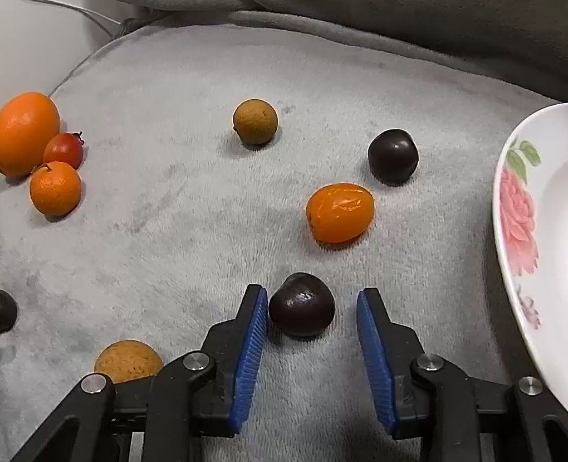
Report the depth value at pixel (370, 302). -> About 10.9 cm
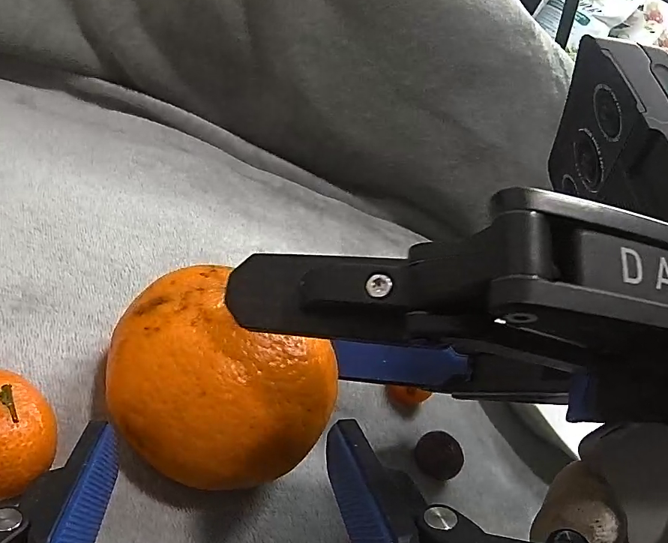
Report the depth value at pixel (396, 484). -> About 8.9 cm
